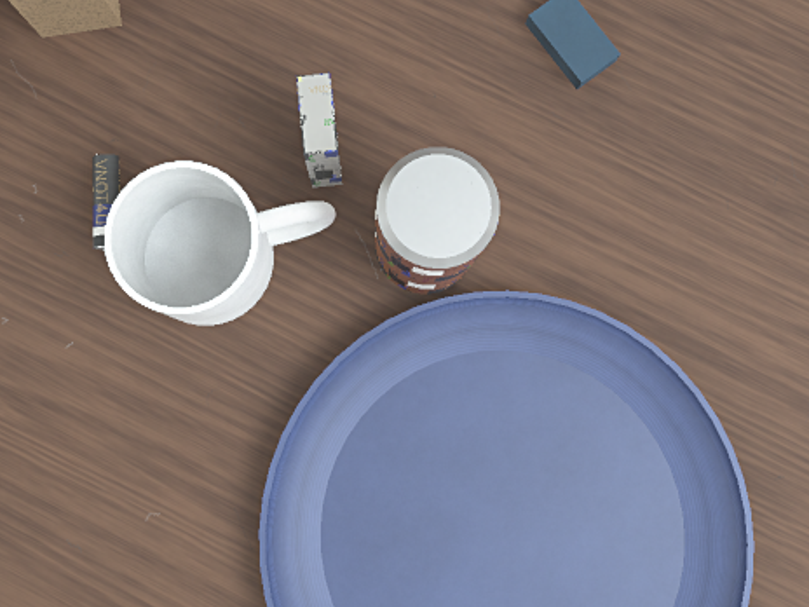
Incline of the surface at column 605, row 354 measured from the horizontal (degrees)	21°
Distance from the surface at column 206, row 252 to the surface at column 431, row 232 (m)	0.173 m
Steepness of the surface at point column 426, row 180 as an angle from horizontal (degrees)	0°
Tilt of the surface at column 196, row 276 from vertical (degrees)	90°
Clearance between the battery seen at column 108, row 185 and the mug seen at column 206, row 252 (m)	0.010 m
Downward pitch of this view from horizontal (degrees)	85°
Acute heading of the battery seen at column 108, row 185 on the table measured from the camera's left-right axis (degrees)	87°
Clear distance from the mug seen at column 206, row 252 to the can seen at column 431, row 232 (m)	0.021 m
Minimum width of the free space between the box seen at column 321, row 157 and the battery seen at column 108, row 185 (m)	0.102 m
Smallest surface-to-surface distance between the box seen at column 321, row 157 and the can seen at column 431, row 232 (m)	0.029 m
